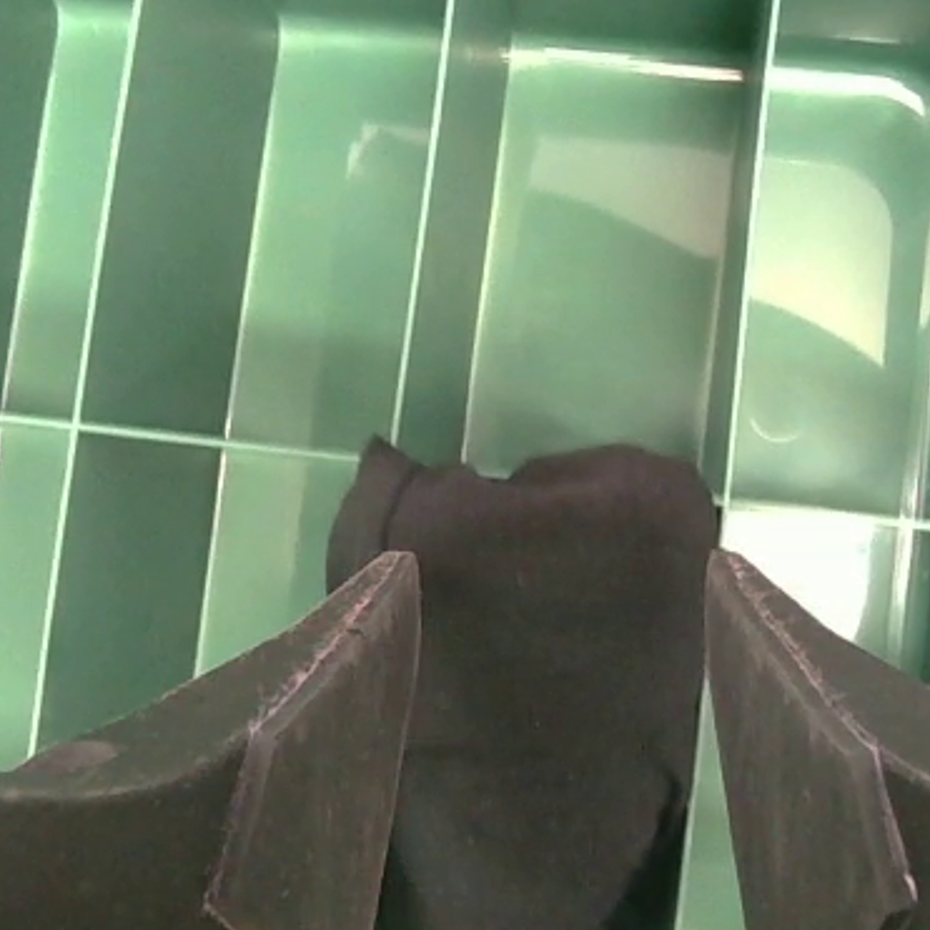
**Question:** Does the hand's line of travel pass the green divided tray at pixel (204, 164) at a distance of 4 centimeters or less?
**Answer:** no

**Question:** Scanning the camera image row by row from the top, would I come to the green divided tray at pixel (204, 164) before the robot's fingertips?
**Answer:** Yes.

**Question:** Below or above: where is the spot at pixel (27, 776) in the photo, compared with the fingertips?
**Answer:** The spot at pixel (27, 776) appears below the fingertips in the photo.

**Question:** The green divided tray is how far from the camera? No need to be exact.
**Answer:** It's about 22 centimeters away.

